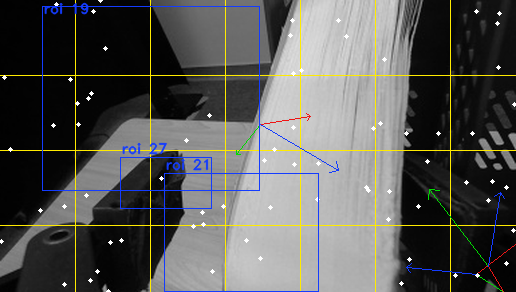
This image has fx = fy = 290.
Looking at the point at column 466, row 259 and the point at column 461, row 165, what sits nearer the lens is the point at column 466, row 259.
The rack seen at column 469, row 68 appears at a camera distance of 13.8 cm.
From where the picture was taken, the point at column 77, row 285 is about 4.9 cm away.
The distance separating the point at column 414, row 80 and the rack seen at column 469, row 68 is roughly 8.6 cm.
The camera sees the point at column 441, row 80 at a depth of 21.1 cm.
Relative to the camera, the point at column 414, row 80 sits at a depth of 22.0 cm.
